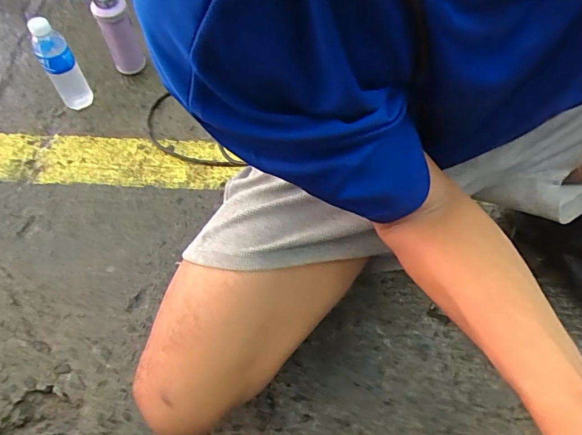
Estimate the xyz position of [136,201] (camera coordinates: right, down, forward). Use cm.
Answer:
(-26.2, -2.8, 72.1)

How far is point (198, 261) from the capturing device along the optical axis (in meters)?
0.452

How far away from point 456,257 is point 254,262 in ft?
0.640

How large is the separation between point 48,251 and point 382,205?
1.893 feet

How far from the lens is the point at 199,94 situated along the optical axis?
0.224m

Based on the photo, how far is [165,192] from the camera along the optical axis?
73.3cm

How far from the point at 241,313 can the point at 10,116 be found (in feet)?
2.210

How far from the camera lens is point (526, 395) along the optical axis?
0.787 feet

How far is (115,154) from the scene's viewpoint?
30.14 inches

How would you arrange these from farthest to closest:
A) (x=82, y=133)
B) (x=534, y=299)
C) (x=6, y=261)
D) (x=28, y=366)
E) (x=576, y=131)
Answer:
(x=82, y=133) → (x=6, y=261) → (x=28, y=366) → (x=576, y=131) → (x=534, y=299)

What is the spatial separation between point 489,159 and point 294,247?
21.0 cm

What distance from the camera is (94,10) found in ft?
2.402

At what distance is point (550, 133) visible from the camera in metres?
0.412

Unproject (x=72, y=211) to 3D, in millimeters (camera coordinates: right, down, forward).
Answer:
(-364, -11, 709)

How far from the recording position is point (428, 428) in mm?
568

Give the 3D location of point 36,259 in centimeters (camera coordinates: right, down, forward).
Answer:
(-39.8, 6.6, 66.5)

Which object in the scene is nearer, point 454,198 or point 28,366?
point 454,198

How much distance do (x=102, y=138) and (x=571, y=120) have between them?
71.8cm

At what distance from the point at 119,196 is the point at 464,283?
0.599 metres

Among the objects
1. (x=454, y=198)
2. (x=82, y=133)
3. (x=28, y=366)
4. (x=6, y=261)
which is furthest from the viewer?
(x=82, y=133)

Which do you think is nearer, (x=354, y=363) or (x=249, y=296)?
(x=249, y=296)

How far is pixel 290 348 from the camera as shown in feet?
1.546
